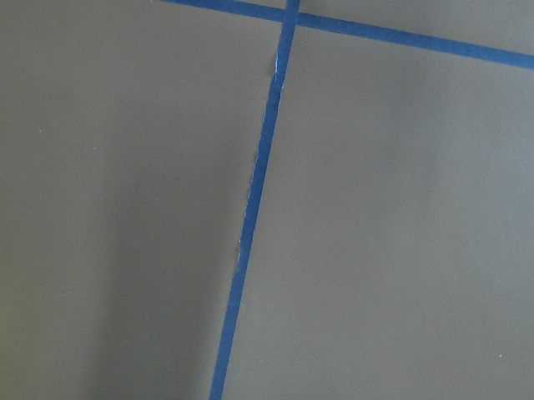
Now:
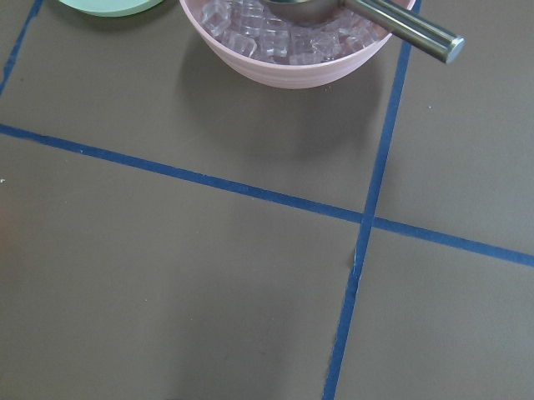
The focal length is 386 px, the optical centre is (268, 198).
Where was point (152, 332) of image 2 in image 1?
[53, 164]
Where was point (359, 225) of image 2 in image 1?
[280, 24]
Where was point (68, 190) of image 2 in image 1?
out of view
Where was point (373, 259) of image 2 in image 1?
[297, 64]
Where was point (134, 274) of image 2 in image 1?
[24, 103]
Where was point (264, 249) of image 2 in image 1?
[169, 62]
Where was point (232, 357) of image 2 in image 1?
[144, 185]
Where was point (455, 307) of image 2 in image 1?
[390, 113]
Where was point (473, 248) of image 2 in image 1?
[414, 43]
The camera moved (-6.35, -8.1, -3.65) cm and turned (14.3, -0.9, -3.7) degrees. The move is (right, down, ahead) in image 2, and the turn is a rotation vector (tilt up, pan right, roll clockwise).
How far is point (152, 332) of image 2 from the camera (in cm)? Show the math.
Match in image 1: (53, 164)
Lens distortion: small
Without the rotation = (53, 164) rotated by (-14.3, 0.9, 3.7) degrees = (59, 247)
Disparity in x = 59 - 152 = -93 px
Pixels from centre = 59 - 268 = -209 px
Depth = (focal length * move right - pixels from centre * move ahead) / disparity = (386 * (-6.35) - (-209) * (-3.65)) / (-93) = (-2451.1 - 762.85) / (-93) = -3213.95 / (-93) = 34.6 cm
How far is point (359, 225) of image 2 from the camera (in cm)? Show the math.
Match in image 1: (280, 24)
Lens distortion: small
Without the rotation = (280, 24) rotated by (-14.3, 0.9, 3.7) degrees = (292, 131)
Disparity in y = 131 - 225 = -94 px
Pixels from centre = 131 - 198 = -67 px
Depth = (focal length * move down - pixels from centre * move ahead) / disparity = (386 * (-8.1) - (-67) * (-3.65)) / (-94) = (-3126.6 - 244.55) / (-94) = -3371.15 / (-94) = 35.9 cm
